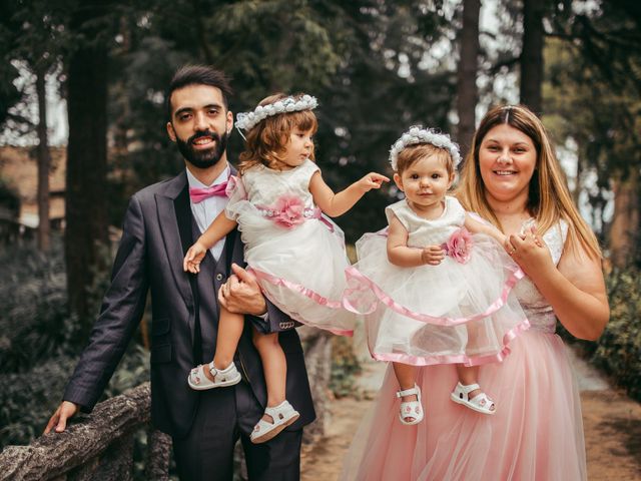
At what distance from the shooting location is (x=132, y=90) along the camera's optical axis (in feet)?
50.7

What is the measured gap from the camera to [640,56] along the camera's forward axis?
29.4ft

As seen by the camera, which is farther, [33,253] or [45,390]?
[33,253]

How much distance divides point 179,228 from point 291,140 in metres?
0.58

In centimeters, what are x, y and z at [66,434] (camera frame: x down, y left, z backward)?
(75, 98, -260)

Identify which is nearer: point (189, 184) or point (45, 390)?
point (189, 184)

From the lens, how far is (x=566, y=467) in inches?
99.1

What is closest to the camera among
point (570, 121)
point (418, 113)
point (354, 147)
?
point (418, 113)

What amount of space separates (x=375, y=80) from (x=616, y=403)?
36.8 feet

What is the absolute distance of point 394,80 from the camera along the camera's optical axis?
15508 mm

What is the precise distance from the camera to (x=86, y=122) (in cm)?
798

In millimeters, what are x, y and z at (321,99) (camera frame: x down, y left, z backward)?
(-3062, -11, -14672)

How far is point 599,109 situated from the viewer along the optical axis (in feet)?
44.1

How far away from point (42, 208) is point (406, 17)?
1158cm

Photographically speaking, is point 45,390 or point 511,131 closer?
point 511,131

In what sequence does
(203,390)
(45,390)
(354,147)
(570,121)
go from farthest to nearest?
(570,121) > (354,147) > (45,390) > (203,390)

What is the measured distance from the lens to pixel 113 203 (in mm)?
16594

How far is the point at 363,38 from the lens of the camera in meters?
13.6

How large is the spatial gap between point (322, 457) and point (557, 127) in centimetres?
1953

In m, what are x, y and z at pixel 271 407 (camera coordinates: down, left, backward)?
(0.64, 0.19, -2.59)

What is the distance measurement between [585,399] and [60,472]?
525cm

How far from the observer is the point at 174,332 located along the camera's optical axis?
2.63 metres

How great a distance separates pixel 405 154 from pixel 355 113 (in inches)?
555
